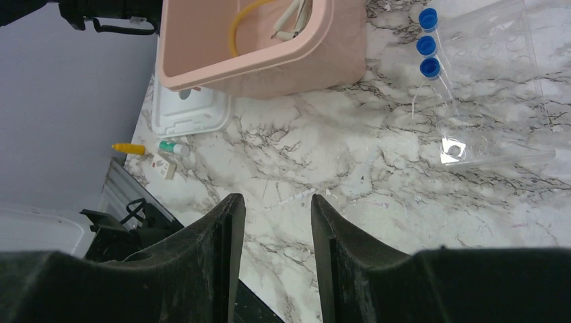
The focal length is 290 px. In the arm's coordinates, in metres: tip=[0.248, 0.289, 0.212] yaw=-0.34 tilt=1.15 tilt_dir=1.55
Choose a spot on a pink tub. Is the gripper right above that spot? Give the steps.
Pink tub: pixel (193, 44)
Where the gripper would land: (391, 207)
Gap right in the image ~ -0.187 m
Gap up in the image ~ 0.200 m
Image right, in the arm's axes = (cos(yaw), sin(yaw)) = (cos(-0.34), sin(-0.34)) = (0.943, -0.333)
Image up, in the arm's axes = (-sin(yaw), cos(yaw)) = (0.333, 0.943)
Move = gap right * image right + gap up * image up = -0.187 * (0.943, -0.333) + 0.200 * (0.333, 0.943) = (-0.110, 0.251) m
New position = tip + move = (0.248, 0.289) + (-0.110, 0.251) = (0.138, 0.540) m
Length of the move = sqrt((-0.110)**2 + 0.251**2) = 0.274 m
Lined up (within 0.02 m)? 0.274 >= 0.02, so no
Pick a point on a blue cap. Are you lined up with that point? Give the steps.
Blue cap: pixel (425, 44)
Where the gripper would land: (391, 207)
Gap right in the image ~ 0.061 m
Gap up in the image ~ 0.121 m
Image right, in the arm's axes = (cos(yaw), sin(yaw)) = (cos(-0.34), sin(-0.34)) = (0.943, -0.333)
Image up, in the arm's axes = (-sin(yaw), cos(yaw)) = (0.333, 0.943)
Move = gap right * image right + gap up * image up = 0.061 * (0.943, -0.333) + 0.121 * (0.333, 0.943) = (0.098, 0.094) m
New position = tip + move = (0.248, 0.289) + (0.098, 0.094) = (0.346, 0.383) m
Length of the move = sqrt(0.098**2 + 0.094**2) = 0.136 m
Lined up (within 0.02 m)? 0.136 >= 0.02, so no
